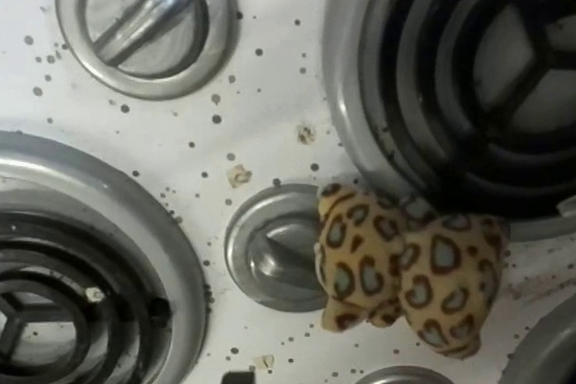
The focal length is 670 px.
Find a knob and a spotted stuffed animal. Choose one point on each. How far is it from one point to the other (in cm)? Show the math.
Knob: at (146, 10), depth ≈ 20.0 cm
Spotted stuffed animal: at (383, 243), depth ≈ 20.7 cm
Difference in the image plane ≈ 9.9 cm
Depth difference = 20.7 − 20.0 = 0.7 cm
Distance = √(difference in the image plane² + depth difference²) = √(9.9² + 0.7²) = 9.9 cm
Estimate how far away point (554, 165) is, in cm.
22.7
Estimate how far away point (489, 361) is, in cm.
28.5
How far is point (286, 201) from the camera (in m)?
0.24
